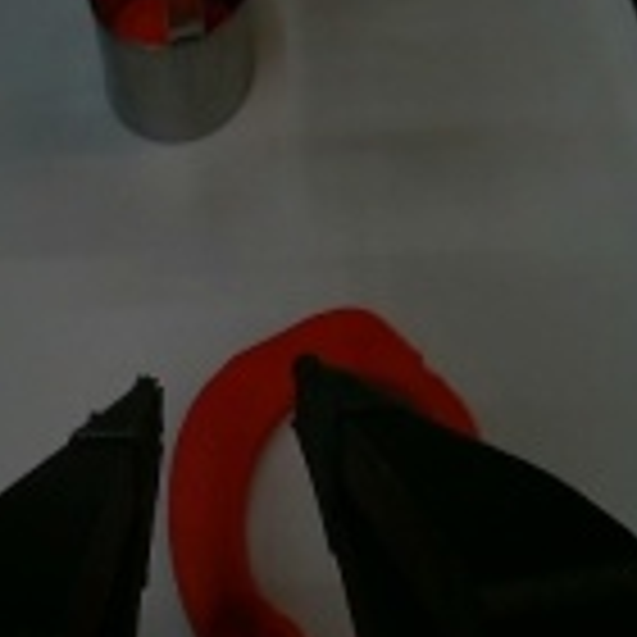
What distance is the point near (25, 247) from the camera at? Use millimeters. -> 255
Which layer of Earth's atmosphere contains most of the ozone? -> The stratosphere
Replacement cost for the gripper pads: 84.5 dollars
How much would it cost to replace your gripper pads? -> Replacing the gripper pads would cost 84.5 dollars.
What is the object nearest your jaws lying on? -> A pale, whitish-grey surface
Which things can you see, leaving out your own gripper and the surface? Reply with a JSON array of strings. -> ["red curved loop-shaped object", "grey metallic-looking cup with something red inside"]
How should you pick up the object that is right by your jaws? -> Close your jaws gently across one part of its curved band, then lift it straight up.
